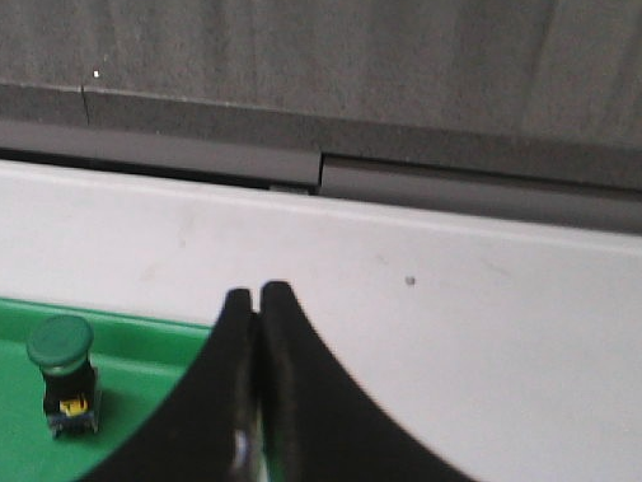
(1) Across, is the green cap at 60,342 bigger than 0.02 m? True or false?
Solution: True.
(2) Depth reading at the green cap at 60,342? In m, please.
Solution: ~0.375 m.
